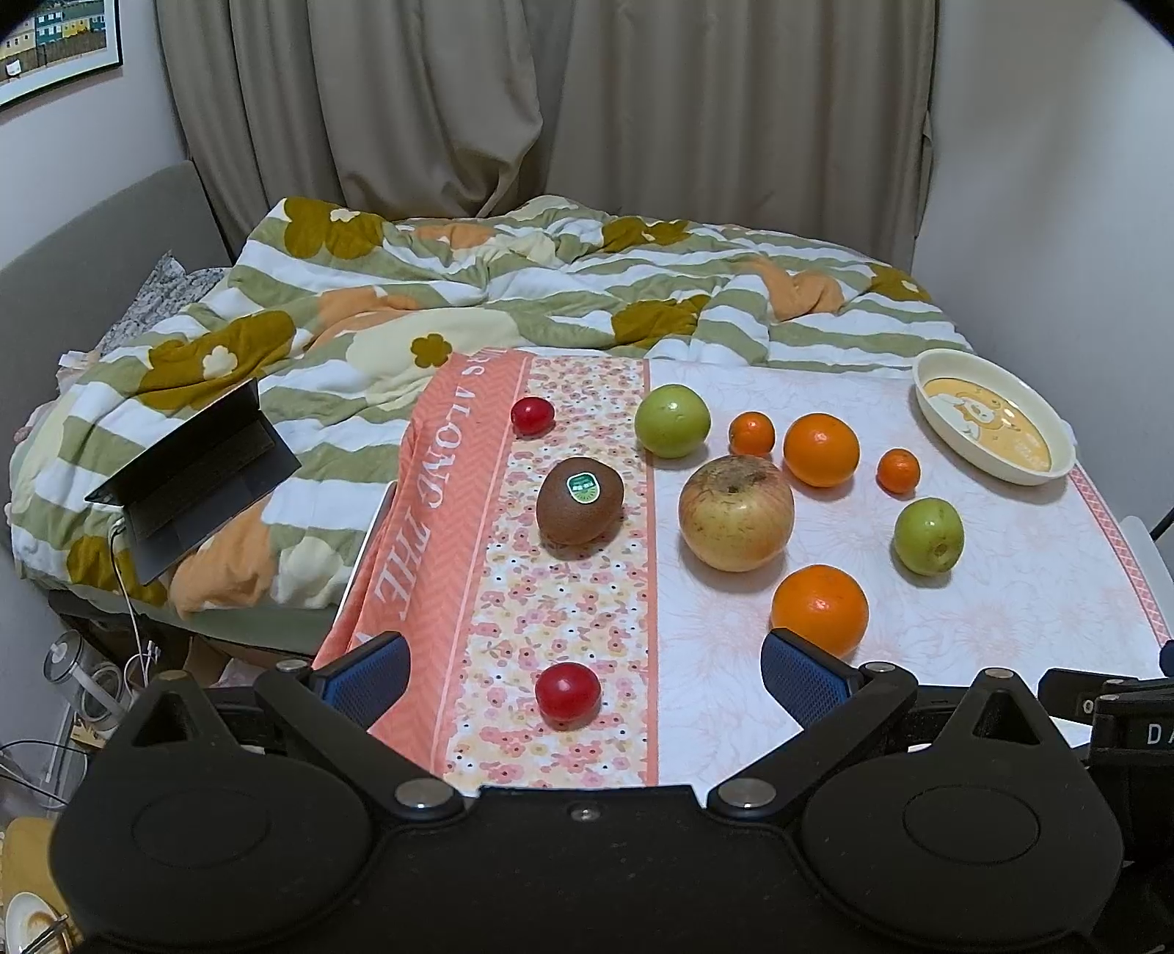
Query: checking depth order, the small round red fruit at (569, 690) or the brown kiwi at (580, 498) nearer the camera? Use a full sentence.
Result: Looking at the small round red fruit at (569, 690) and the brown kiwi at (580, 498), the camera sits closer to the small round red fruit.
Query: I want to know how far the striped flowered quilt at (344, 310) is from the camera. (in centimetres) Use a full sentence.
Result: Measured from the camera, the striped flowered quilt at (344, 310) is 90.1 centimetres away.
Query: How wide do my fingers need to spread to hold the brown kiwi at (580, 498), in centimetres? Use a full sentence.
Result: The real width of the brown kiwi at (580, 498) is roughly 5.3 centimetres.
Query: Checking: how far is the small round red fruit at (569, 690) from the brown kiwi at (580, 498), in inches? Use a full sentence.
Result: Measured point to point, the small round red fruit at (569, 690) and the brown kiwi at (580, 498) are 4.7 inches apart.
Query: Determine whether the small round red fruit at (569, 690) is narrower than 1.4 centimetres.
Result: No.
